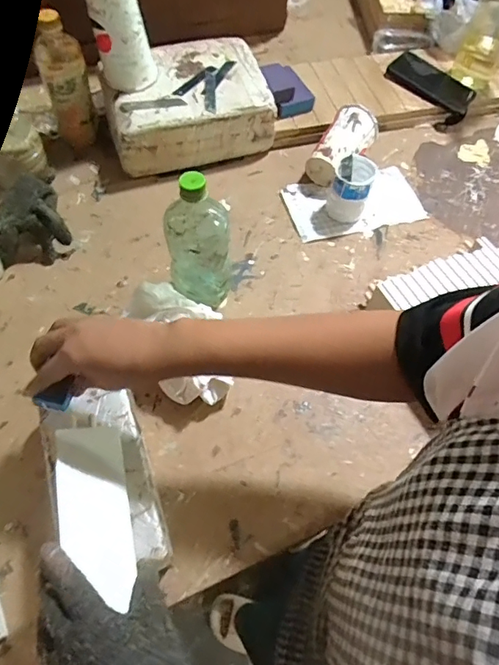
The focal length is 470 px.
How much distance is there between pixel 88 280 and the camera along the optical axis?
2.294 ft

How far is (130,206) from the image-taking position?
31.00 inches

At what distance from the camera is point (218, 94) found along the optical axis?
2.568 ft

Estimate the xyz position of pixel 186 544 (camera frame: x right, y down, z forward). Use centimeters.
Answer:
(-6.8, 23.1, 51.3)

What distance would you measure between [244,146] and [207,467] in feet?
1.833

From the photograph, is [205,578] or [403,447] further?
[403,447]

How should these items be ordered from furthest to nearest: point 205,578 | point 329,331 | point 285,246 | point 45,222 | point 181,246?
point 285,246 > point 45,222 > point 181,246 > point 205,578 > point 329,331

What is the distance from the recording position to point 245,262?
0.733 metres

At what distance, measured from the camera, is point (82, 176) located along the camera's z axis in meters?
0.807

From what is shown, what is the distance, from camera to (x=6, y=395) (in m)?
0.603

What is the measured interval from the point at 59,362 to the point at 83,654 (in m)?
0.227

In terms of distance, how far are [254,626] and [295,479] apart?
64.4 centimetres

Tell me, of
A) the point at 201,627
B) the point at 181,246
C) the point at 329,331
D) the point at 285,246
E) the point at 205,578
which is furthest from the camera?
the point at 201,627

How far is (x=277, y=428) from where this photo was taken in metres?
0.594

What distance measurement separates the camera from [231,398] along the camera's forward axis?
1.985ft

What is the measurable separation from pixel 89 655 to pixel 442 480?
11.16 inches

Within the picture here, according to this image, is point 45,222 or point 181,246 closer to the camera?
point 181,246

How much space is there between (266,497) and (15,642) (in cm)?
28.6

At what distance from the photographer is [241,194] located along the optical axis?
2.651 feet

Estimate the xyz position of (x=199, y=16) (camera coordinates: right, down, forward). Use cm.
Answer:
(-10.6, -67.9, 101.5)

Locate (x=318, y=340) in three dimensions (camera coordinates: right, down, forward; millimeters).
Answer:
(59, 7, 404)

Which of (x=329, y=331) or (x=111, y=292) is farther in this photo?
(x=111, y=292)

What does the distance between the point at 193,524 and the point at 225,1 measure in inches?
39.77
